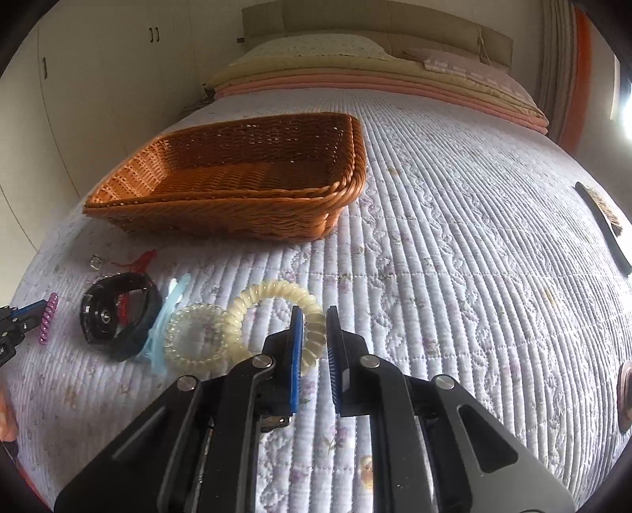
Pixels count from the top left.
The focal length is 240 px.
1. Say which is nearer to the lens: point (x=146, y=231) or point (x=372, y=128).
point (x=146, y=231)
2. What depth does the camera see the quilted bed at (x=454, y=245) at?
19.0 centimeters
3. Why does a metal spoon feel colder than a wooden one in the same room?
Metal conducts heat away from your hand faster than wood does.
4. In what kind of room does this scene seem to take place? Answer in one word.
Bedroom
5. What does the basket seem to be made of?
It seems to be made of woven wicker.
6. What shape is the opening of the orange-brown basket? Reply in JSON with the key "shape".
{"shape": "rectangular"}
